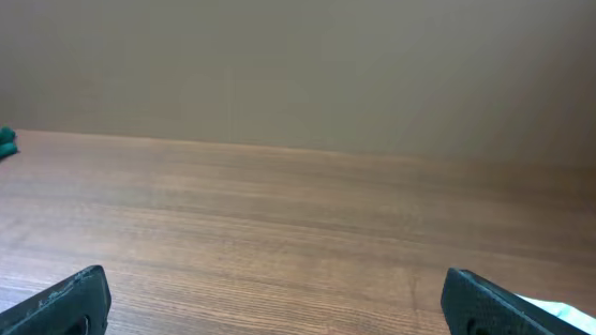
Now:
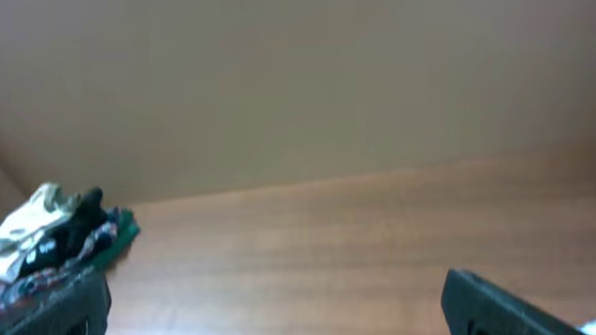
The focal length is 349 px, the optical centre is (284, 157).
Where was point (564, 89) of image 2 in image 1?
[489, 105]
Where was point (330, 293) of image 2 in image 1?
[222, 240]
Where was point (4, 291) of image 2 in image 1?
out of view
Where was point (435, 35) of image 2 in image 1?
[392, 17]
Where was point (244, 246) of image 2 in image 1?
[139, 185]
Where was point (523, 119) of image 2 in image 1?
[449, 126]
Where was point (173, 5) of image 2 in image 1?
out of view
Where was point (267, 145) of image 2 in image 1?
[197, 92]
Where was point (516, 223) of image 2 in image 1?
[426, 210]
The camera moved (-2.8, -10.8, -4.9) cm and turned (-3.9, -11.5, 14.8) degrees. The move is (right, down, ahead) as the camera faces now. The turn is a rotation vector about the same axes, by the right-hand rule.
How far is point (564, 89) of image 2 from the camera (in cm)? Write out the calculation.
Match in image 1: (489, 105)
Lens distortion: small
Corrected for the turn = (489, 105) rotated by (3.9, 11.5, -14.8) degrees = (574, 1)
Shift in y = 1 − 89 = -88 px
Pixels from centre = 1 − 157 = -156 px
Depth = (focal length × move down − pixels from centre × move ahead) / shift = (349 × (-10.8) − (-156) × (-4.9)) / (-88) = (-3769.2 − 764.4) / (-88) = -4533.6 / (-88) = 51.5 cm
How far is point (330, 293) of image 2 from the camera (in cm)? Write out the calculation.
Match in image 1: (222, 240)
Lens distortion: small
Corrected for the turn = (222, 240) rotated by (3.9, 11.5, -14.8) degrees = (312, 219)
Shift in y = 219 − 293 = -74 px
Pixels from centre = 219 − 157 = 62 px
Depth = (focal length × move down − pixels from centre × move ahead) / shift = (349 × (-10.8) − 62 × (-4.9)) / (-74) = (-3769.2 − (-303.8)) / (-74) = -3465.4 / (-74) = 46.8 cm
